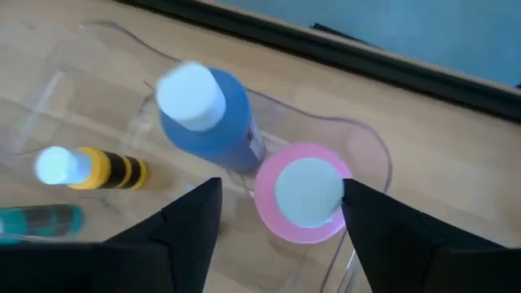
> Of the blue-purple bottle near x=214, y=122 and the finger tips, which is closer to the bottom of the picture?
The finger tips.
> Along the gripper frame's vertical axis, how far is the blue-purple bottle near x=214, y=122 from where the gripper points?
Up 20mm.
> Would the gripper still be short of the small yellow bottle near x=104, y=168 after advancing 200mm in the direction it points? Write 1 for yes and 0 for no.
0
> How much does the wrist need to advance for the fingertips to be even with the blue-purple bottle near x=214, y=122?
30mm.
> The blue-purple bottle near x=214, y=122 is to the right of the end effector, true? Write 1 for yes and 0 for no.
0
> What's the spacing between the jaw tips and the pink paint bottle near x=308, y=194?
12mm.
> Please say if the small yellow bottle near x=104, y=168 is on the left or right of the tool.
Left.
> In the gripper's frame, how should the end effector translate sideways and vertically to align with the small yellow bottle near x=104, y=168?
Left 136mm, down 38mm.
